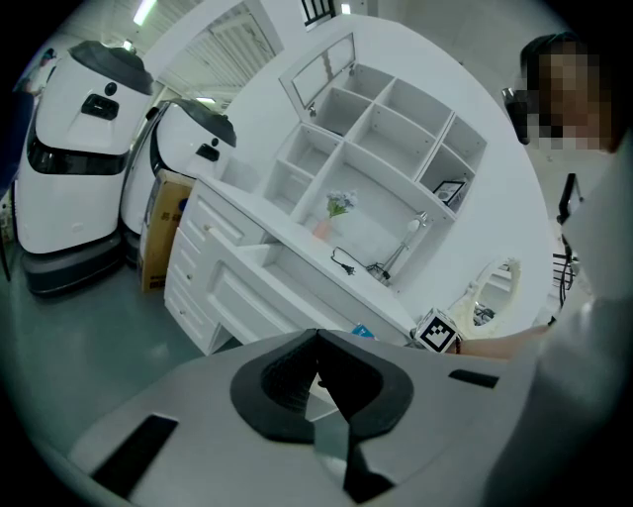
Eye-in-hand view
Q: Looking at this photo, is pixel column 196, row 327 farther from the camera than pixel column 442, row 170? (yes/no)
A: No.
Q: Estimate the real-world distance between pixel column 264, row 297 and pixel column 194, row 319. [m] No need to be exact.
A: Approx. 0.61 m.
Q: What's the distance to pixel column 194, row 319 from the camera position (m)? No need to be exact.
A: Approx. 0.53 m.
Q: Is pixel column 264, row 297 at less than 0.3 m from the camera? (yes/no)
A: Yes.
